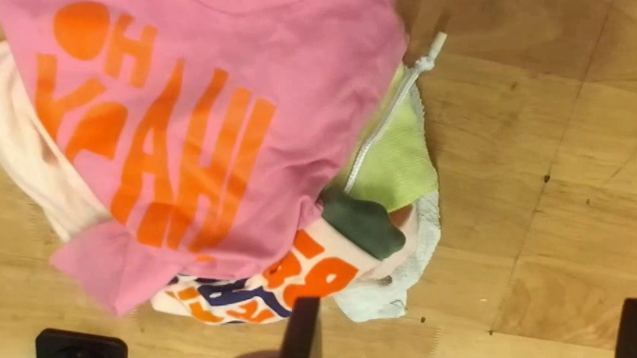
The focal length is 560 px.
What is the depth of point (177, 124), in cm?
34.1
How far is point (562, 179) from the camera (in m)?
0.448
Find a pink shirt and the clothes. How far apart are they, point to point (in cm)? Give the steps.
Pink shirt: pixel (319, 77), depth: about 32.3 cm
Clothes: pixel (205, 138), depth: about 33.9 cm
Offset across the image: about 7.8 cm
Depth offset = 33.9 - 32.3 = 1.6 cm
Distance = sqrt(offset across the image^2 + depth offset^2) = sqrt(7.8^2 + 1.6^2) = 8.0 cm
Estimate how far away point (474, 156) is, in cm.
43.7
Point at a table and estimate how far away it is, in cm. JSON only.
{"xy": [600, 214], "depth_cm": 46.4}
